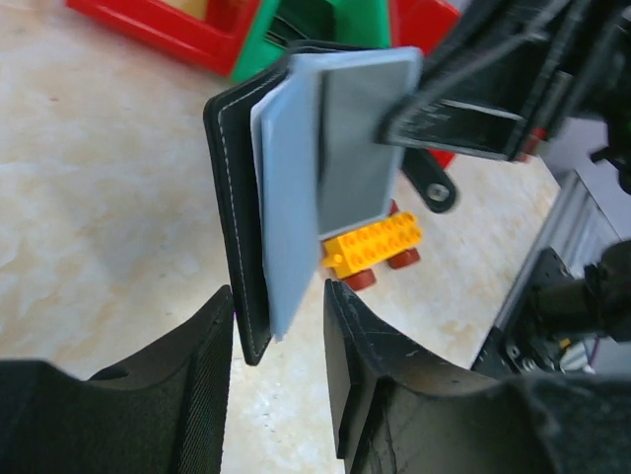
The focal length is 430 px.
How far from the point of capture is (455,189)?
0.794 ft

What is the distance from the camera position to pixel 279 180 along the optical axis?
0.140 m

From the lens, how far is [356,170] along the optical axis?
8.57 inches

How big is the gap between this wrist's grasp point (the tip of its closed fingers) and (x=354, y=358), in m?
0.060

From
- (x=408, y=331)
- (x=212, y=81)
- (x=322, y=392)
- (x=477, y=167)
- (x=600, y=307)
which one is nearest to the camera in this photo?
(x=322, y=392)

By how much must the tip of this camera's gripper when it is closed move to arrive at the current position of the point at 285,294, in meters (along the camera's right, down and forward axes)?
(-0.001, 0.002, 0.010)

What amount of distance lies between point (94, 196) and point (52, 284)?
0.063m

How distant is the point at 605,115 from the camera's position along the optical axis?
11.08 inches

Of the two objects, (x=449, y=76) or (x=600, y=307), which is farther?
(x=600, y=307)

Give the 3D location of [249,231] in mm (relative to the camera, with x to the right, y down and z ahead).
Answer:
(-21, -2, 135)

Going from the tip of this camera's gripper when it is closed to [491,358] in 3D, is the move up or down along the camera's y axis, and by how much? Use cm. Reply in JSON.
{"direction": "down", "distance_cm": 10.6}

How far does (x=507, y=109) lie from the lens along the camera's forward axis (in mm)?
236

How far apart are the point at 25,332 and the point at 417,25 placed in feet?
1.561

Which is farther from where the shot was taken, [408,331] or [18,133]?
[408,331]

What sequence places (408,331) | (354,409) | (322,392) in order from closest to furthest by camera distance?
1. (354,409)
2. (322,392)
3. (408,331)

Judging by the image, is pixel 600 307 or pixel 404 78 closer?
pixel 404 78

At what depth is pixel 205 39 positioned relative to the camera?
0.307m

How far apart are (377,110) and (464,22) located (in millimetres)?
75

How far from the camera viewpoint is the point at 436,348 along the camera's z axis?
409 mm

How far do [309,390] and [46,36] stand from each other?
0.312 metres

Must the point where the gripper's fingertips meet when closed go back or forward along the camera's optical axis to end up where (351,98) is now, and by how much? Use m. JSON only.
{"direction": "forward", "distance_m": 0.044}

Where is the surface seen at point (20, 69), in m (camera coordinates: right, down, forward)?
(-0.193, -0.109, 0.262)

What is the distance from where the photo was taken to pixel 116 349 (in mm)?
247

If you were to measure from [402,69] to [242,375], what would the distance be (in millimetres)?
214

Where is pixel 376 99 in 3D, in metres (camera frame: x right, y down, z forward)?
(0.028, -0.064, 0.201)

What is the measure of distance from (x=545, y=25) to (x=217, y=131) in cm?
18.6

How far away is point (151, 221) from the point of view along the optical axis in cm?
28.4
